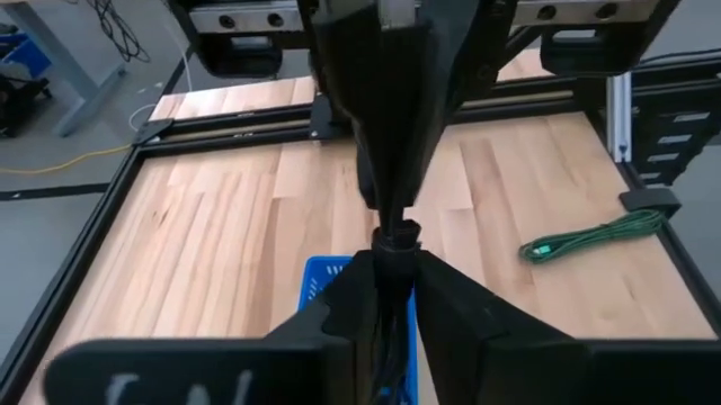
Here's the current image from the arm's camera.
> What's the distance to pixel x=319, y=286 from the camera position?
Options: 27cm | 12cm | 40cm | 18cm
40cm
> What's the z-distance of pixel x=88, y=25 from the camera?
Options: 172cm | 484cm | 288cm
288cm
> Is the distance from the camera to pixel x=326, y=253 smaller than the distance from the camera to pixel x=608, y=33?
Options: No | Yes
No
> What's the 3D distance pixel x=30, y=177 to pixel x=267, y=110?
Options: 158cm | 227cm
227cm
